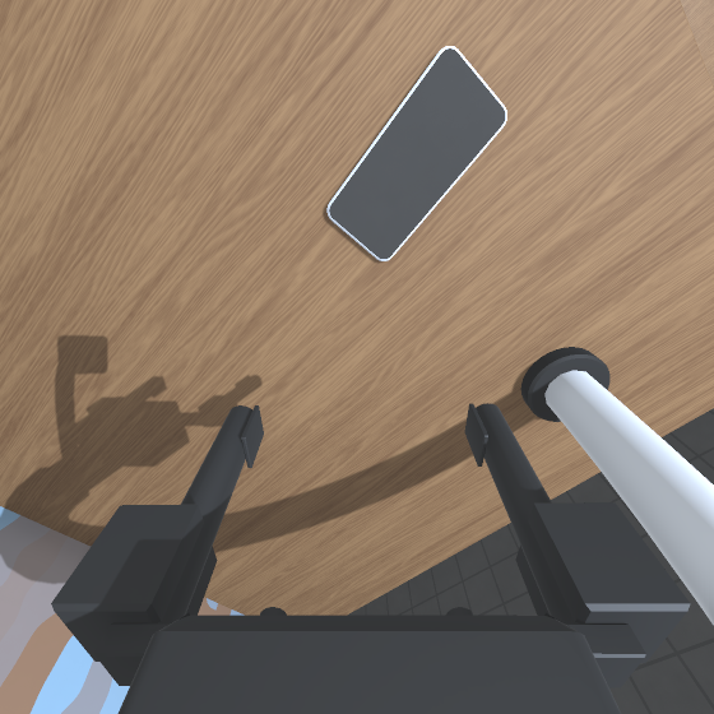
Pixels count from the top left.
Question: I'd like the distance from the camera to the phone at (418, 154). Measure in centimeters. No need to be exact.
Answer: 29 cm.

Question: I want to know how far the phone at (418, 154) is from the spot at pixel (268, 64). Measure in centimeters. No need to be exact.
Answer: 13 cm.

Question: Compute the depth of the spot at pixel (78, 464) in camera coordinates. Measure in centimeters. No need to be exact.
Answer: 45 cm.

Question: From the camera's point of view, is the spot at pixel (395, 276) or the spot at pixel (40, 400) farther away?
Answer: The spot at pixel (40, 400).

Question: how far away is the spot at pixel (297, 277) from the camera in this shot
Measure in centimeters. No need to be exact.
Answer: 34 cm.

